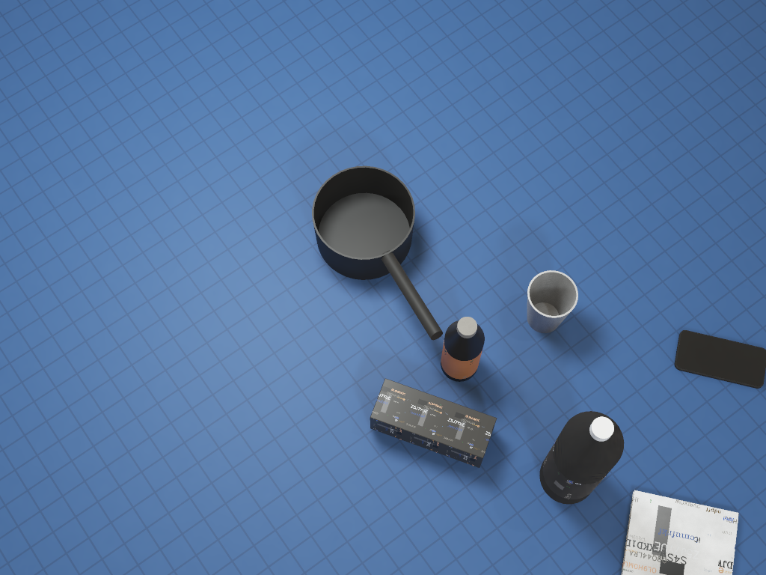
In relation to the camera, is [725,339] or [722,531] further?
[725,339]

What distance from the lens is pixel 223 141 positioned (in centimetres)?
202.5

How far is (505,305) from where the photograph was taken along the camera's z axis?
191.2cm

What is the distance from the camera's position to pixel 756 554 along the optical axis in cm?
176.3

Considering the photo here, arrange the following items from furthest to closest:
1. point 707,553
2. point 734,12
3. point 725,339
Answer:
point 734,12 > point 725,339 > point 707,553

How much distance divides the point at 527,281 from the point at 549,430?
0.259m

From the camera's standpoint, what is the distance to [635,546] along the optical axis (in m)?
1.756

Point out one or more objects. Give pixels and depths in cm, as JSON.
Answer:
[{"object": "phone", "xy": [720, 359], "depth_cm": 187.0}]

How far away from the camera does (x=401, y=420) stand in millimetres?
1768

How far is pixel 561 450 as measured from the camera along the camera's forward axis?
159.7 cm

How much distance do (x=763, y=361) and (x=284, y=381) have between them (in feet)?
2.582

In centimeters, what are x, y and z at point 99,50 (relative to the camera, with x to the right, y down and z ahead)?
(-52.3, -43.6, 209.4)

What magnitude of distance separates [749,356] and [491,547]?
1.752ft

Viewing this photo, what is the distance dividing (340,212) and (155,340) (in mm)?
383

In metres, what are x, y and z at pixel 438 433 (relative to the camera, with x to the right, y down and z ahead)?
(0.086, 0.226, 1.760)

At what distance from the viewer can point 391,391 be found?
5.854 ft

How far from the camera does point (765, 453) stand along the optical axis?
5.976 feet

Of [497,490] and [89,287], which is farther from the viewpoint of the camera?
[89,287]
